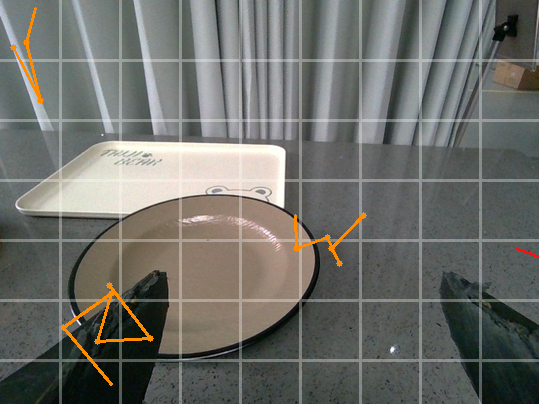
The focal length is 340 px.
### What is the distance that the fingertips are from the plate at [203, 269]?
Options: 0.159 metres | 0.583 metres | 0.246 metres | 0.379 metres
0.246 metres

